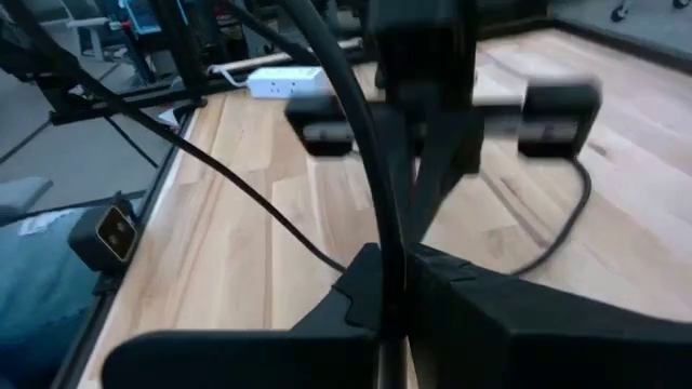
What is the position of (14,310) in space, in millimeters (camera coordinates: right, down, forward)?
(-428, 147, 447)

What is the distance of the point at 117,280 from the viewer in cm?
31.8

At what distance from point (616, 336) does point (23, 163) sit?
3141 mm

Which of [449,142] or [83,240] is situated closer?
[449,142]

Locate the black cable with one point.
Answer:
[362,129]

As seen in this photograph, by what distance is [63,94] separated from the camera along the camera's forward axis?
644 mm

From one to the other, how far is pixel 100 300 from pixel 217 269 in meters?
0.104

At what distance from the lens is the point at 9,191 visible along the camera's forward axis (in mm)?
652

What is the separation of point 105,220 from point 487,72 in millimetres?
567

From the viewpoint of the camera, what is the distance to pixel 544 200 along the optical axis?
12.89 inches

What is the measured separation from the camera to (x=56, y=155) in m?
2.327

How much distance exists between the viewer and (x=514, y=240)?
0.970 ft

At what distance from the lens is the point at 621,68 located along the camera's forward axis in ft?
1.714

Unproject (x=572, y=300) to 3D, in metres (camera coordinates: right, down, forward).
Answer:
(0.034, 0.016, 0.052)

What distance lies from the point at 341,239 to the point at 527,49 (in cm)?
55.5

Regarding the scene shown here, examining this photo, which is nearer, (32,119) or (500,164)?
(500,164)

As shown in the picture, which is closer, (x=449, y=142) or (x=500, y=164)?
(x=449, y=142)

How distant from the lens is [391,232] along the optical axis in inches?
3.49
